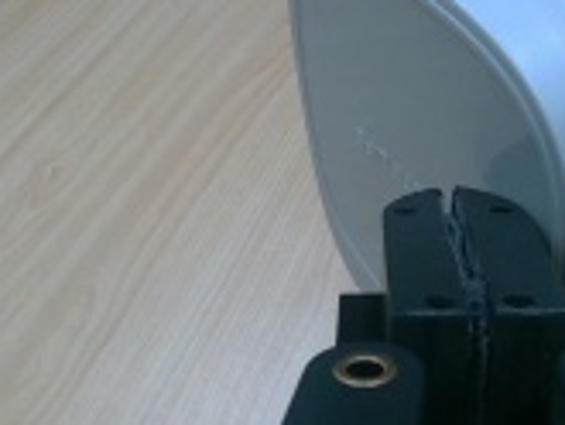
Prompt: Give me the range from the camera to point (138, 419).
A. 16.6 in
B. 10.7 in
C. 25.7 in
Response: B.

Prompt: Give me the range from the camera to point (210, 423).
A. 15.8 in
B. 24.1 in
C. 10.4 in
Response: C.

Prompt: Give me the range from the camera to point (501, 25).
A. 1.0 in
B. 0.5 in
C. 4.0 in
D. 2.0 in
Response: C.

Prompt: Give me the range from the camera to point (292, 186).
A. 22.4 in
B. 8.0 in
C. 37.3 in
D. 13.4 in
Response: D.

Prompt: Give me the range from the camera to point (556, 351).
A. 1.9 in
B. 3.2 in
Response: B.

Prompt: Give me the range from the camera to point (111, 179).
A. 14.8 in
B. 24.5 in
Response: A.

